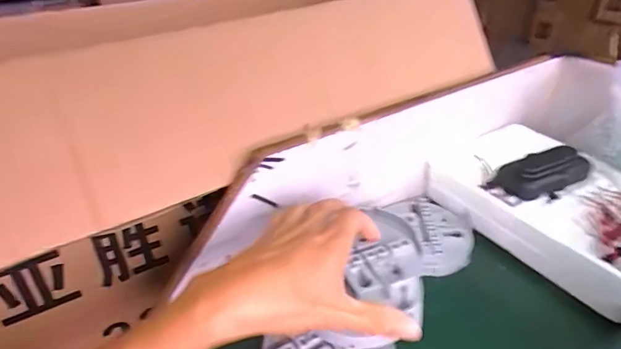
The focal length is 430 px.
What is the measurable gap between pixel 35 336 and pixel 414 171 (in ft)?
1.379

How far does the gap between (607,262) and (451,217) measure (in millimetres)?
150

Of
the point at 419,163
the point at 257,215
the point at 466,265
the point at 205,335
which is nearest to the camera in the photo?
the point at 205,335

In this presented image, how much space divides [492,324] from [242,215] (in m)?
0.270

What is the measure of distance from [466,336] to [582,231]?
0.150 meters

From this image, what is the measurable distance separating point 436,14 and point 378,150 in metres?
0.182

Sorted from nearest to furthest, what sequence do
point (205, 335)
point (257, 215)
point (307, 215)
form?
point (205, 335) < point (307, 215) < point (257, 215)

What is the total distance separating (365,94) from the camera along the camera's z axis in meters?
0.502

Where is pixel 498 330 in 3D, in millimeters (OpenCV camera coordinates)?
(187, 154, 431)

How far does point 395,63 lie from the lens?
491 millimetres

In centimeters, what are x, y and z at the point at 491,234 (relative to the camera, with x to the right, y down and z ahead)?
(18.6, 6.2, 44.8)

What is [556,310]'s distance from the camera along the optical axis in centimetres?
41.7

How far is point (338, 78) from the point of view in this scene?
0.466 metres

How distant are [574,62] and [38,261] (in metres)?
0.700

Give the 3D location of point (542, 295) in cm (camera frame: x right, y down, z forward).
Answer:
(22.5, 11.7, 42.2)

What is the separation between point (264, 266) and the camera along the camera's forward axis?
277mm

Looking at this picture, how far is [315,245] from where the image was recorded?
299mm

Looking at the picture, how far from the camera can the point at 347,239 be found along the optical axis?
0.315 m

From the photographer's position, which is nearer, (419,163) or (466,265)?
(466,265)

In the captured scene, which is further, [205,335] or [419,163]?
[419,163]

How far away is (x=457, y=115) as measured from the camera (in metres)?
0.501

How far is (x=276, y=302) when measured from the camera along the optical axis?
0.872 ft

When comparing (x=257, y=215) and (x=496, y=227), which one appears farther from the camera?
(x=496, y=227)
